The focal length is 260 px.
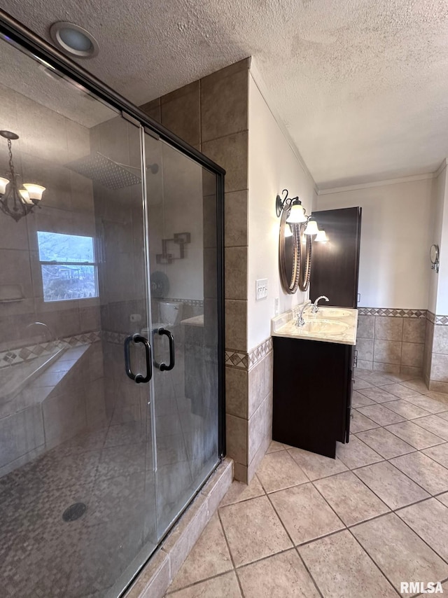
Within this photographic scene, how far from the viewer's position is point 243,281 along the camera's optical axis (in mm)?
1468

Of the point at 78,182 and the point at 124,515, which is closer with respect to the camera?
the point at 124,515

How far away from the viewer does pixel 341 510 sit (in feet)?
4.62

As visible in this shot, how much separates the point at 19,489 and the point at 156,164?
195 centimetres

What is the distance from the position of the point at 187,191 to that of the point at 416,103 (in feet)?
5.51

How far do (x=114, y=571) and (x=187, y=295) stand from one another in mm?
1226

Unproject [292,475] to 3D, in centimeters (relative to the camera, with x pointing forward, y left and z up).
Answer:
(165, -44, -114)

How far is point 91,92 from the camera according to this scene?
2.85ft

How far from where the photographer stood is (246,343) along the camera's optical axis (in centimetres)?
149

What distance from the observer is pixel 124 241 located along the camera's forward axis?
148 centimetres

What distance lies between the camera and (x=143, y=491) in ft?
4.21

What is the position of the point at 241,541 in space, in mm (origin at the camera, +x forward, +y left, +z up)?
(1248, -87, -1180)

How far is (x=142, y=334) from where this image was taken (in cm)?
129

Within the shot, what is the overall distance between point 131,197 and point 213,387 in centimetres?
120

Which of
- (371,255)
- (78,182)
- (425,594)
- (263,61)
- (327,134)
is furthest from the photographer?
(371,255)

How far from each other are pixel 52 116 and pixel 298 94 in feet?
5.14

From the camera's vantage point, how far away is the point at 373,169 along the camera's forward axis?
2.82 metres

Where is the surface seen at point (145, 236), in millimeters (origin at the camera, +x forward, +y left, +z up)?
(1277, 389, 312)

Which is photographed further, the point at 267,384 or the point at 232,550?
the point at 267,384

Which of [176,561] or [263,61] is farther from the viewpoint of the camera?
[263,61]

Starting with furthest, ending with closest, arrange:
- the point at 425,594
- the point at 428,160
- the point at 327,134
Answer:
the point at 428,160, the point at 327,134, the point at 425,594

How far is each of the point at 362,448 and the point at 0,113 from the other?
313cm

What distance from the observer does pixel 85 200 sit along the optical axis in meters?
1.68
